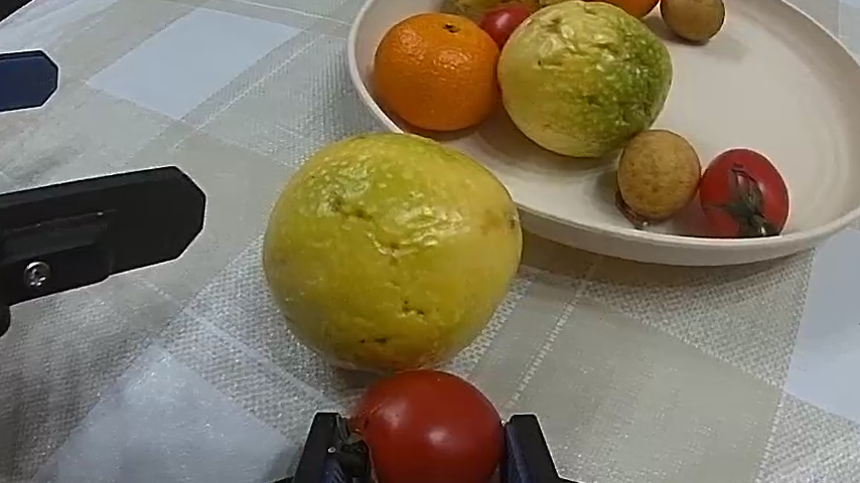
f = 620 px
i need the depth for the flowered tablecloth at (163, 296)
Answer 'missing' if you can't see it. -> missing
Can you see the beige-and-white checked tablecloth? Reply YES or NO. -> YES.
Give a pixel on a large bumpy yellow citrus fruit, and its distance along the optical axis in inches. Answer 'missing' if you can't see it. -> (389, 250), 4.8 inches
Point to a small round red tomato, then give the depth in inches. Answer 'missing' if you can't see it. -> (432, 441), 4.4 inches
Tell me the distance between the camera and the wide cream-coloured shallow plate at (839, 61). Answer 'missing' if you can't see it. -> 8.1 inches.
